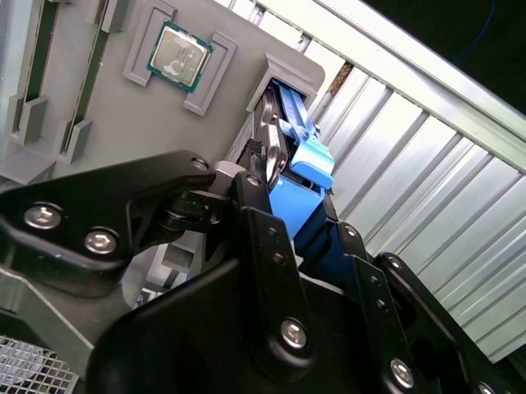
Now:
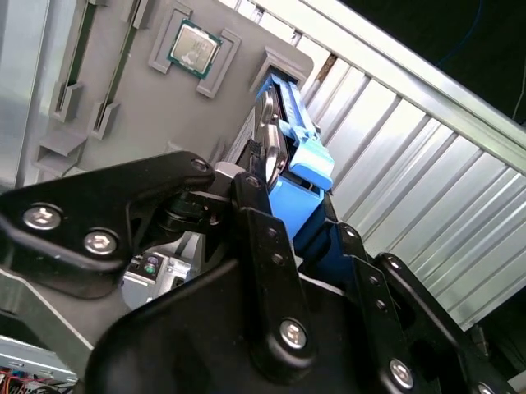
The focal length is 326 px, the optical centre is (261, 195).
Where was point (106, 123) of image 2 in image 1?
[74, 145]
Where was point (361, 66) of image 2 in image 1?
[381, 77]
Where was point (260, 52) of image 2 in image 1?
[261, 60]
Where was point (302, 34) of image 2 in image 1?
[311, 39]
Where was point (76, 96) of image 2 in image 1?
[38, 112]
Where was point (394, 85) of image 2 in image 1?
[420, 99]
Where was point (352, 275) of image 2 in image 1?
on the gripper
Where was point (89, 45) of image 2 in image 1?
[51, 52]
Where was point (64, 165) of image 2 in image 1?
hidden
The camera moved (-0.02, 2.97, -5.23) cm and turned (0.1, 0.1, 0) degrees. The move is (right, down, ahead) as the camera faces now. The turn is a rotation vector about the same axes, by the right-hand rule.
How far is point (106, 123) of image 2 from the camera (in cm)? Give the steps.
Match in image 1: (74, 145)
Lens distortion: small
With the camera's turn undone = (74, 145) rotated by (-0.1, -0.1, 0) degrees = (73, 146)
Disparity in x = 73 - 106 = -33 px
Pixels from centre = 73 - 261 = -188 px
Depth = (focal length * move right - pixels from centre * move ahead) / disparity = (326 * (-0.02) - (-188) * (-5.23)) / (-33) = (-6.52 - 983.24) / (-33) = -989.76 / (-33) = 30.0 cm
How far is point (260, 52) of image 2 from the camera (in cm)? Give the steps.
Match in image 1: (261, 60)
Lens distortion: small
With the camera's turn undone = (261, 60) rotated by (-0.1, -0.1, 0) degrees = (260, 61)
Disparity in y = 61 - 52 = 9 px, too small to triangulate
Estimated depth: about 29.6 cm
